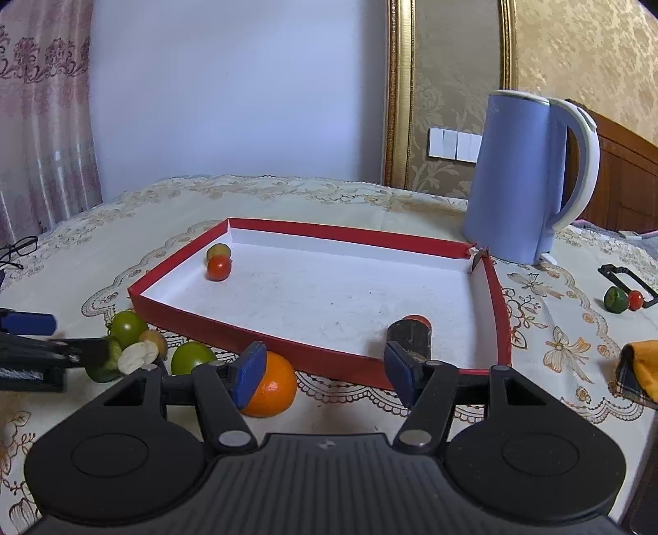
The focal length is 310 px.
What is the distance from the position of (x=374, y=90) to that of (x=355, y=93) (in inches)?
2.30

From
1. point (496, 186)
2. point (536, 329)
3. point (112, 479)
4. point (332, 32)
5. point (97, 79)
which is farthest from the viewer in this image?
point (97, 79)

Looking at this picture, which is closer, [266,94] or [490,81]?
[490,81]

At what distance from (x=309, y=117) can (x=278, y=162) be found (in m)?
0.19

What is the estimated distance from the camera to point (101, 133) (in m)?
0.96

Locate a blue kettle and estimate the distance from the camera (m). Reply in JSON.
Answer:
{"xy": [522, 177], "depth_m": 0.317}

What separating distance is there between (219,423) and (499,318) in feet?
0.75

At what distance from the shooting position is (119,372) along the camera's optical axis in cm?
18.3

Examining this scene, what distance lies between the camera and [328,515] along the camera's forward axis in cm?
3.7

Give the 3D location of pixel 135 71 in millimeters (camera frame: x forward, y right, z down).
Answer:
(830, -741, -792)

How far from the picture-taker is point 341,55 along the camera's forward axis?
0.79 m

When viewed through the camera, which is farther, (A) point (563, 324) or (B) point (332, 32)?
(B) point (332, 32)

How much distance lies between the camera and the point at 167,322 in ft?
0.76

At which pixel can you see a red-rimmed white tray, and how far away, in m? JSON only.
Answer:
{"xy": [316, 353], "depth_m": 0.189}

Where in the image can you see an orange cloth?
(643, 366)

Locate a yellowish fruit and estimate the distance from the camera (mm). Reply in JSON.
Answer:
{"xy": [218, 250], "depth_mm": 324}

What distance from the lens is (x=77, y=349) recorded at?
15.1cm

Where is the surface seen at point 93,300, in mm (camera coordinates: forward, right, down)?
(275, -264, 29)

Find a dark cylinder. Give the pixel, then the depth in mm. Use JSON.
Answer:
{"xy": [408, 337], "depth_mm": 193}

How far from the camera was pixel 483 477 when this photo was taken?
1.62 inches

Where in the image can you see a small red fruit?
(416, 318)

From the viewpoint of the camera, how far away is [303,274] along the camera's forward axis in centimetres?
32.3

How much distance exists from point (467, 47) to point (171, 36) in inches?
39.88
